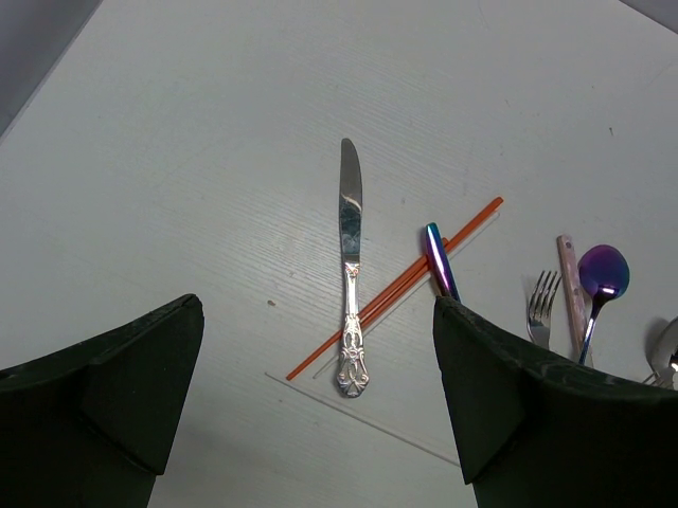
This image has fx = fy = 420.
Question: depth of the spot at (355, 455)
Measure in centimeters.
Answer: Estimated at 33.9 cm.

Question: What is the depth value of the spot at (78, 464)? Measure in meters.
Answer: I'd say 0.078 m.

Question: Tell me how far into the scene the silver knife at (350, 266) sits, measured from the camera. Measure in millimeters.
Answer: It's about 364 mm away.

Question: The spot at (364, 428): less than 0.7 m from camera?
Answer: yes

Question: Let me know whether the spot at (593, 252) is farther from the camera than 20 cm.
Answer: yes

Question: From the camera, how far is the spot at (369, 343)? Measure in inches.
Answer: It's 14.1 in away.

